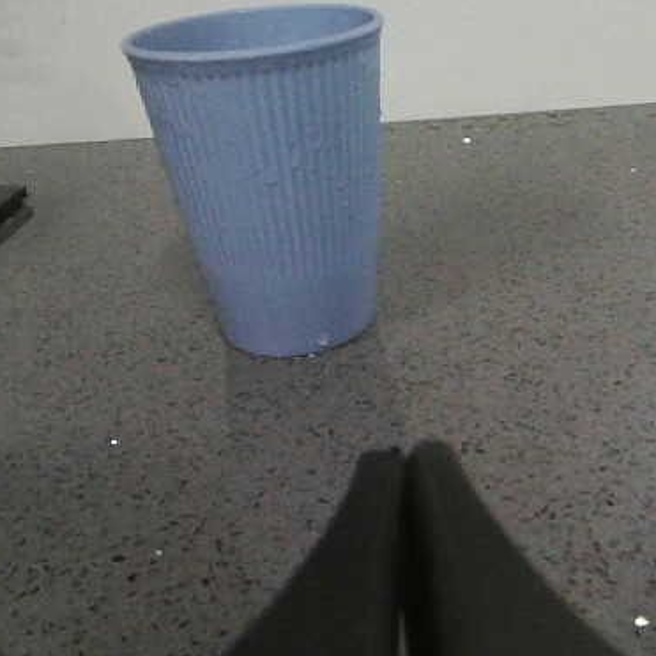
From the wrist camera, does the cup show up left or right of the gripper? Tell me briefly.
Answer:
Left, no doubt.
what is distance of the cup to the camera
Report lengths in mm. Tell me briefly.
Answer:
Roughly 262 mm from the viewpoint.
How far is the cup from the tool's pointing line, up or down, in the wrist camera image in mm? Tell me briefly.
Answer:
Roughly 6 mm up.
